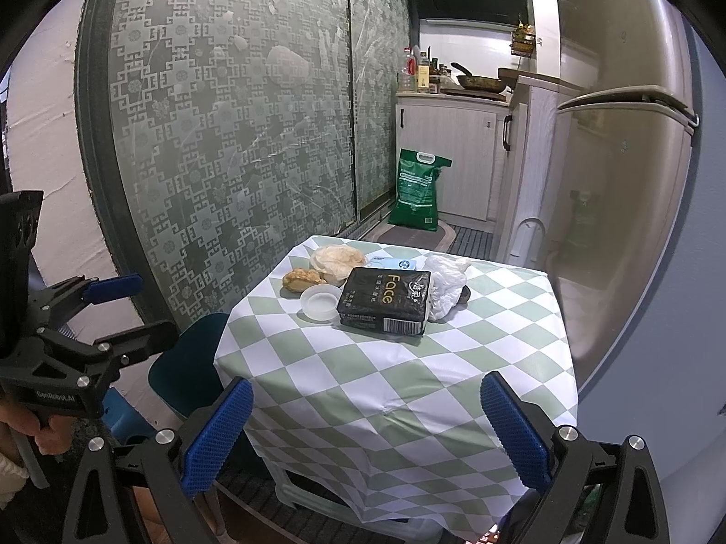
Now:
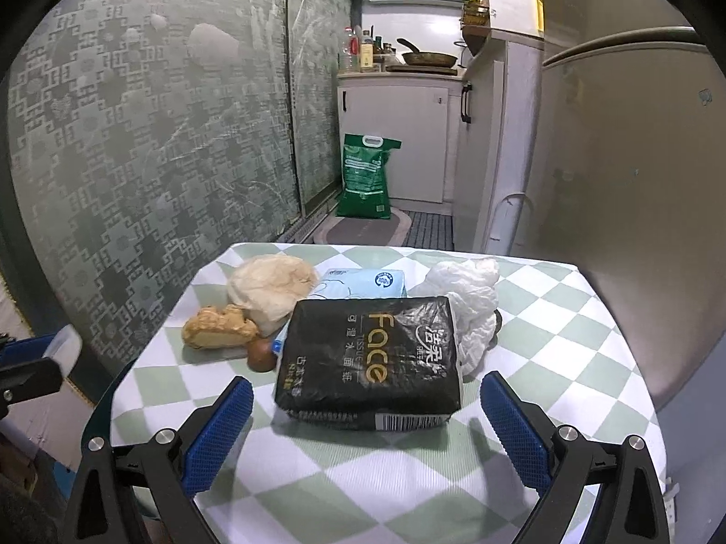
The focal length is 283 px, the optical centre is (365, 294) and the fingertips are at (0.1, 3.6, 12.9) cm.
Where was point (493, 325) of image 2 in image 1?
[459, 293]
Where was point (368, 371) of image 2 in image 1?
[383, 298]
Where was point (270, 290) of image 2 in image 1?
[338, 263]
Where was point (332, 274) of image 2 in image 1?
[375, 259]
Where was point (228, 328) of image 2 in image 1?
[313, 280]
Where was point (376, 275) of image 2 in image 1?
[400, 261]
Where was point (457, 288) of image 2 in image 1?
[439, 269]
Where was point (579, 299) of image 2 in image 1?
[535, 292]
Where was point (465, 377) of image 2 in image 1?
[439, 319]
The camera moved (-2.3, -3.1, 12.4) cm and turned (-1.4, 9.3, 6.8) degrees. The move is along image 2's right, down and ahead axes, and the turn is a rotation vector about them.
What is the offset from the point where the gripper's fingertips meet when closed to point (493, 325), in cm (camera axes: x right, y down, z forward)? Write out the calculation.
In image 1: (459, 293)
Lens distortion: small
With the camera's turn undone = (459, 293) rotated by (1.4, -9.3, -6.8) degrees = (409, 278)
Shift in x = 409 - 493 = -84 px
Pixels from centre = 409 - 365 = 44 px
Depth = (focal length * move right - pixels from centre * move ahead) / shift = (283 * (-2.3) - 44 * 12.4) / (-84) = (-650.9 - 545.6) / (-84) = -1196.5 / (-84) = 14.2 cm
Right of the camera ~ 7.0 cm
Down from the camera ~ 1.7 cm
From the fingertips = (right, down, depth) - fingertips = (7.0, 1.7, 14.2) - (0.1, 3.6, 12.9) = (6.9, -1.9, 1.3) cm
Is that point where the fingertips would close? no
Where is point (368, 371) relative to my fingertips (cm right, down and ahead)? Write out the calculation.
In image 1: (383, 298)
Lens distortion: small
With the camera's turn undone = (383, 298) rotated by (1.4, -9.3, -6.8) degrees = (337, 292)
Shift in y = 292 - 371 = -79 px
Pixels from centre = 292 - 294 = -2 px
Depth = (focal length * move down - pixels from centre * move ahead) / shift = (283 * (-3.1) - (-2) * 12.4) / (-79) = (-877.3 - (-24.8)) / (-79) = -852.5 / (-79) = 10.8 cm
Right of the camera = (x - centre x) * depth / focal length = (368 - 365) * 10.8 / 283 = 0.1 cm
Down from the camera = (y - centre y) * depth / focal length = (371 - 294) * 10.8 / 283 = 2.9 cm
From the fingertips = (right, down, depth) - fingertips = (0.1, 2.9, 10.8) - (0.1, 3.6, 12.9) = (0.0, -0.7, -2.1) cm
Is that point where the fingertips would close? maybe
